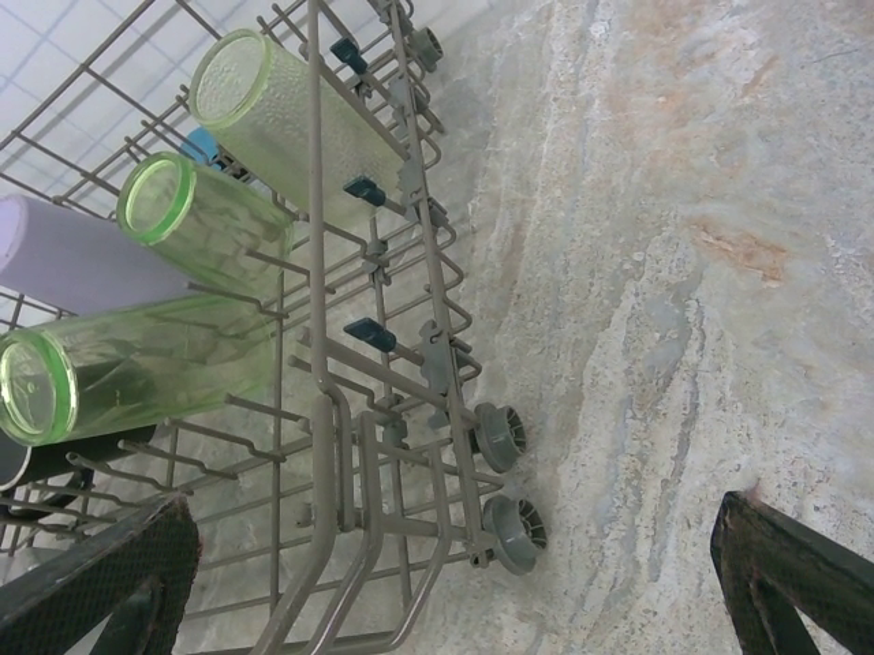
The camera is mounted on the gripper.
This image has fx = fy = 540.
Query: Suppose the picture is rotated 270 degrees counterclockwise. Is the translucent green tumbler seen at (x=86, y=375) then in the bottom or top half?
Result: top
Query: From the camera's point of view, which way should the gripper move to reach the translucent green tumbler, left or right?
Result: left
